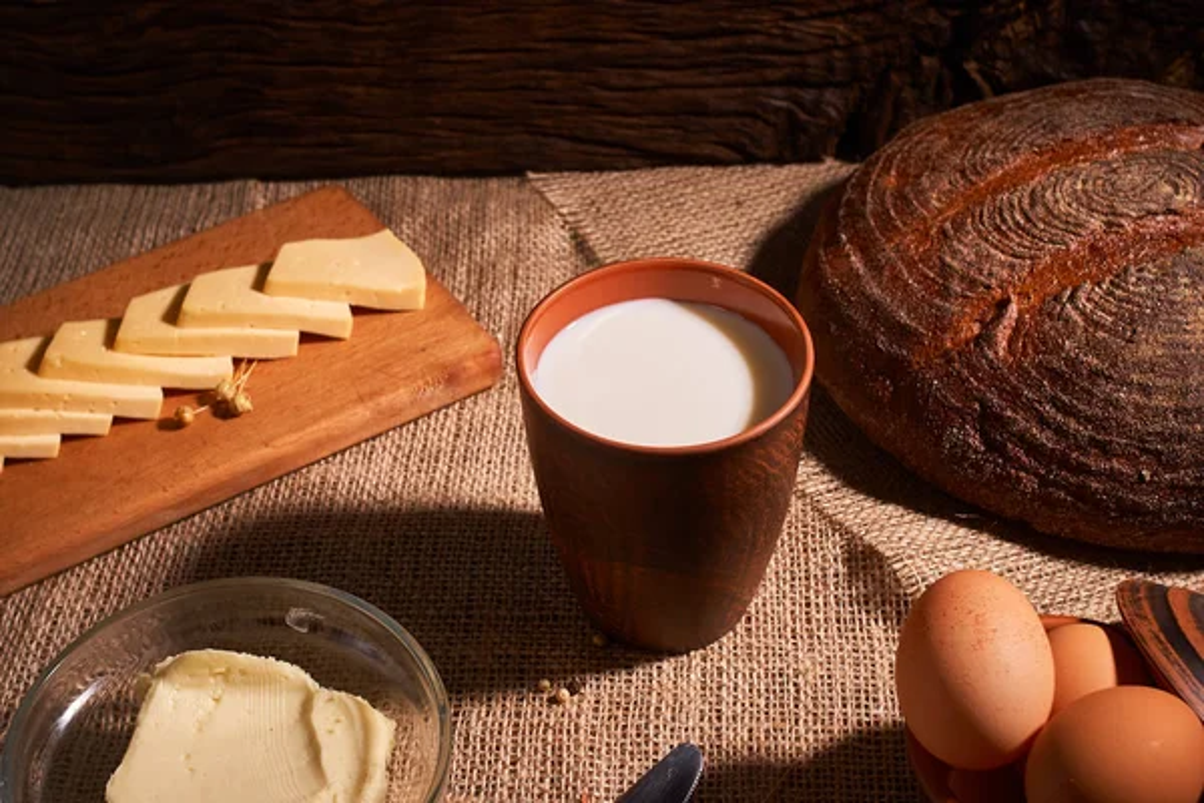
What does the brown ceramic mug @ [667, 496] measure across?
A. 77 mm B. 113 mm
A
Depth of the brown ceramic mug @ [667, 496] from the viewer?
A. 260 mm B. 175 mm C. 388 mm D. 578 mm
D
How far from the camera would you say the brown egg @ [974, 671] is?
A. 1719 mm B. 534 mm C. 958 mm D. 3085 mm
B
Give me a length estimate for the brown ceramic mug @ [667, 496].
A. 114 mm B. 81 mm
A
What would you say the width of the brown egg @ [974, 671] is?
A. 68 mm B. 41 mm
B
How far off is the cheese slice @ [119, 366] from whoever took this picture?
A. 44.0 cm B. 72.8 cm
B
